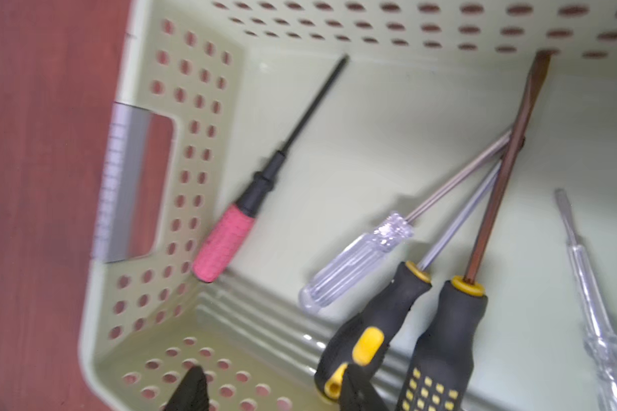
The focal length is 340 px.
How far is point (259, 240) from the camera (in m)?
0.227
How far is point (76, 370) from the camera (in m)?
0.328
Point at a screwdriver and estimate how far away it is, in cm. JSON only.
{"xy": [228, 235], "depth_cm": 21.7}
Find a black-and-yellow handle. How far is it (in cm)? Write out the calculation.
Position in the image: (358, 344)
Edges: (323, 393), (420, 270)
Span in the image = sqrt((420 - 323)**2 + (393 - 270)**2) = 157 px
True span ~ 8.1 cm
Depth = focal length * true span / span in the image = 340 * 8.1 / 157 = 17.5 cm
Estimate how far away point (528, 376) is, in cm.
15.8
